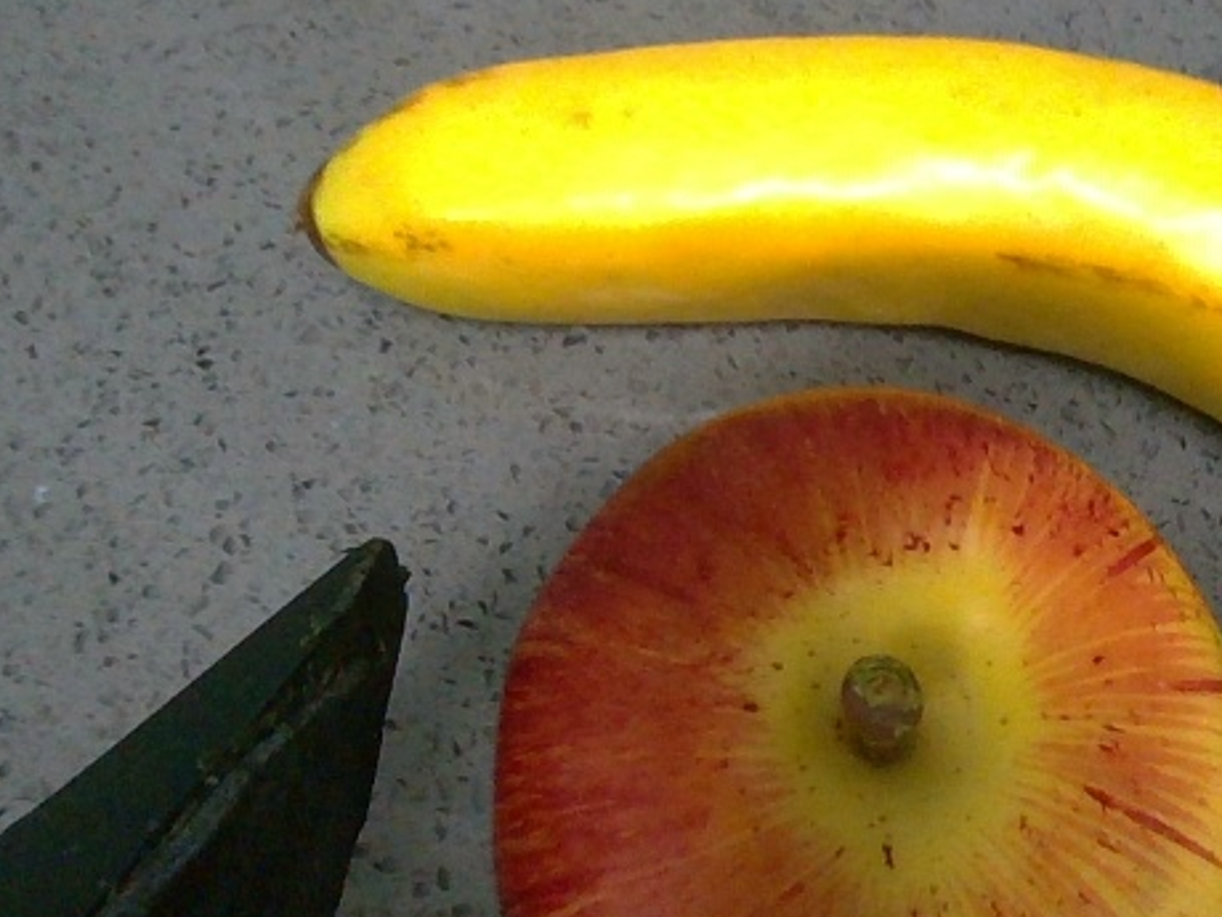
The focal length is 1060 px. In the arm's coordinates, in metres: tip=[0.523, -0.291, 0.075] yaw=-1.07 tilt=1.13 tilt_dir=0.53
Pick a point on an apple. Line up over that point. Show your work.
Apple: at (883, 705)
Spot straight below the gripper: (825, 557)
Error right in the image ≈ 0.003 m
Error up in the image ≈ -0.018 m
Image right, in the arm's axes = (cos(yaw), sin(yaw)) = (cos(-1.07), sin(-1.07)) = (0.480, -0.877)
Image up, in the arm's axes = (-sin(yaw), cos(yaw)) = (0.877, 0.480)
Move = error right × image right + error up × image up = 0.003 × (0.480, -0.877) + (-0.018) × (0.877, 0.480) = (-0.014, -0.011) m
New position = tip + move = (0.523, -0.291) + (-0.014, -0.011) = (0.509, -0.302) m
Length of the move = √((-0.014)² + (-0.011)²) = 0.018 m
Already lined up (within 0.02 m)? 0.018 < 0.02, so yes
